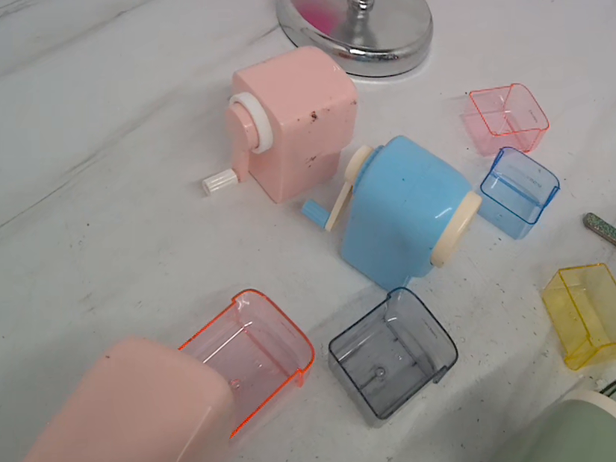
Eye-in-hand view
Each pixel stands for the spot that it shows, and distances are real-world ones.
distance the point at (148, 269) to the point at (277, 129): 11cm.
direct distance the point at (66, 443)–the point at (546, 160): 39cm.
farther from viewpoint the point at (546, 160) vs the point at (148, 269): The point at (546, 160).
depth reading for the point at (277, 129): 30cm.
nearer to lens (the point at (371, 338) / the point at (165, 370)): The point at (165, 370).
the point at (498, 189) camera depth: 39cm.
